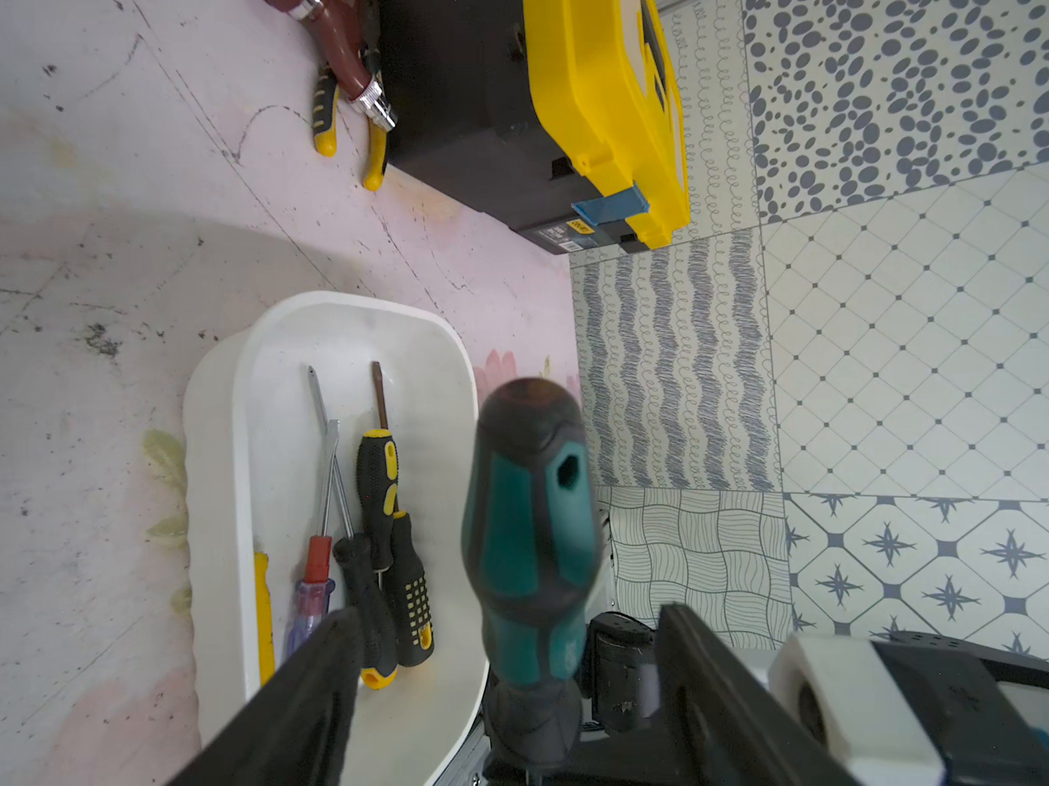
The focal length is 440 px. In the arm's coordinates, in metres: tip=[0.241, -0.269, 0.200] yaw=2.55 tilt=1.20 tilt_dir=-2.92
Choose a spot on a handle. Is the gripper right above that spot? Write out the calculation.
Handle: at (375, 675)
Spot straight below the gripper: (122, 576)
Gap right in the image: about 0.131 m
Gap up in the image: about -0.066 m
Image right, in the arm's axes = (cos(yaw), sin(yaw)) = (cos(2.55), sin(2.55)) = (-0.830, 0.558)
Image up, in the arm's axes = (-sin(yaw), cos(yaw)) = (-0.558, -0.830)
Move = gap right * image right + gap up * image up = 0.131 * (-0.830, 0.558) + (-0.066) * (-0.558, -0.830) = (-0.072, 0.128) m
New position = tip + move = (0.241, -0.269) + (-0.072, 0.128) = (0.169, -0.141) m
Length of the move = sqrt((-0.072)^2 + 0.128^2) = 0.147 m
Lined up (within 0.02 m)? 0.147 >= 0.02, so no
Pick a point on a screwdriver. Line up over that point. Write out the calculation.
Screwdriver: at (406, 574)
Spot straight below the gripper: (122, 576)
Gap right in the image: about 0.149 m
Gap up in the image: about -0.014 m
Image right, in the arm's axes = (cos(yaw), sin(yaw)) = (cos(2.55), sin(2.55)) = (-0.830, 0.558)
Image up, in the arm's axes = (-sin(yaw), cos(yaw)) = (-0.558, -0.830)
Move = gap right * image right + gap up * image up = 0.149 * (-0.830, 0.558) + (-0.014) * (-0.558, -0.830) = (-0.116, 0.095) m
New position = tip + move = (0.241, -0.269) + (-0.116, 0.095) = (0.125, -0.174) m
Length of the move = sqrt((-0.116)^2 + 0.095^2) = 0.150 m
Lined up before moving (within 0.02 m)? 0.150 >= 0.02, so no
